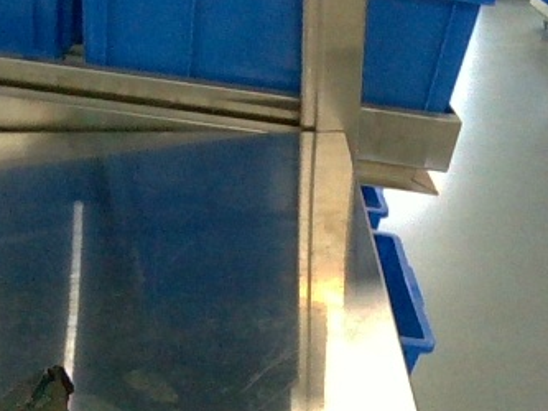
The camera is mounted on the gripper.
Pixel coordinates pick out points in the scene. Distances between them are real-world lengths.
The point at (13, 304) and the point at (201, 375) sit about 0.16 m from each other.
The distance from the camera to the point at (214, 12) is 0.77 m.
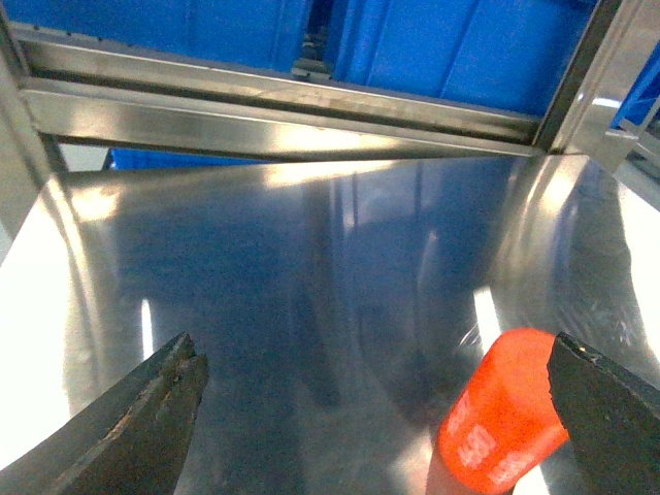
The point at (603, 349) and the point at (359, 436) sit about 0.22 m from each other.
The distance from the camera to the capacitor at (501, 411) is 0.18 m.
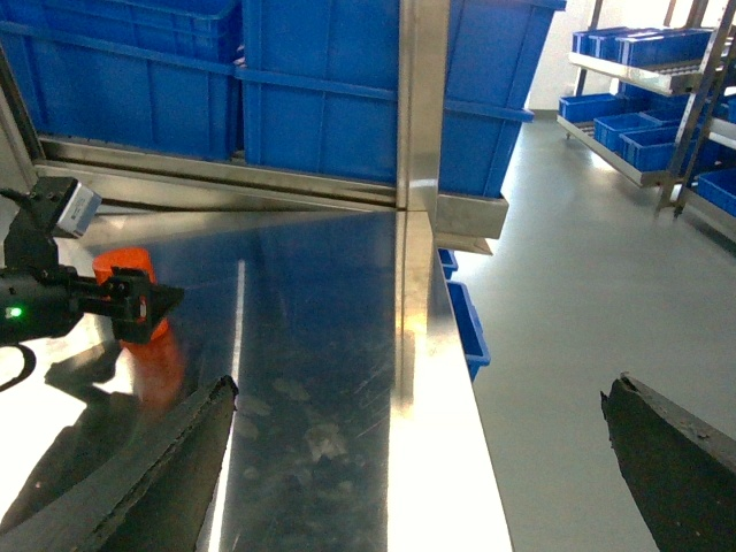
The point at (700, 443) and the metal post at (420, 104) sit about 0.65 m from each other.
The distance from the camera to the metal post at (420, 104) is 0.66 m.
